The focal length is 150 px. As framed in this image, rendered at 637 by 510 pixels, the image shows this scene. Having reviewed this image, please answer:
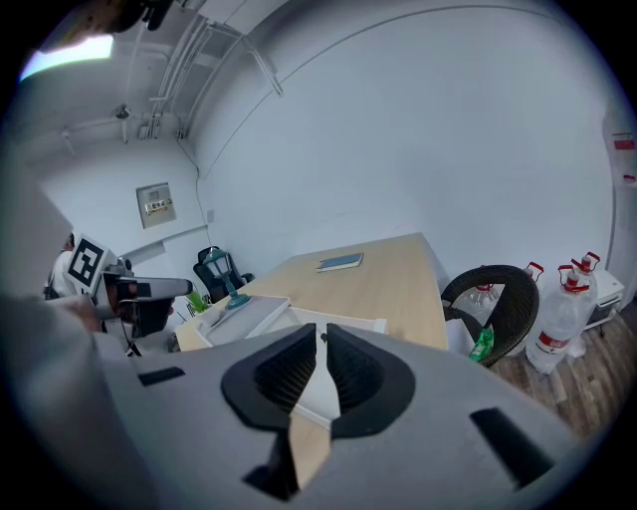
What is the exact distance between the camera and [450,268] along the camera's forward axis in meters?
0.697

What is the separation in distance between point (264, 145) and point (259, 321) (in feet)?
4.402

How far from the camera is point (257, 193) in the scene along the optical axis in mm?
1296

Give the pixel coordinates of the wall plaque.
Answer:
(154, 204)

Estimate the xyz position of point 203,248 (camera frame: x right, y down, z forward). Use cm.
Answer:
(-165.9, -2.2, 186.2)

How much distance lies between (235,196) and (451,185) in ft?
6.077

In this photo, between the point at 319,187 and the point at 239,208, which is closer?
the point at 319,187

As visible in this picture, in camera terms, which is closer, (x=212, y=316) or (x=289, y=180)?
(x=212, y=316)

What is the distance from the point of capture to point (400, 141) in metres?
0.632

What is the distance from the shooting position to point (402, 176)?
69.6 cm

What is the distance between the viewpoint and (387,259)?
0.583 m

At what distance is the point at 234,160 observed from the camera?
1325 mm

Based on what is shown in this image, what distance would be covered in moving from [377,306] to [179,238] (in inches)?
95.17

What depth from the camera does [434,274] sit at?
0.367m

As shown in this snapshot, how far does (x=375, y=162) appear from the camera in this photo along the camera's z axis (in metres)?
0.742

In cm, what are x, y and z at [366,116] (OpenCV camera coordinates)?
(27.5, -75.9, 66.0)

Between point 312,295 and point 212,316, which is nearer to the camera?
point 212,316

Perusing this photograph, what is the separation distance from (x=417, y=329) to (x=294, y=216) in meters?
1.087
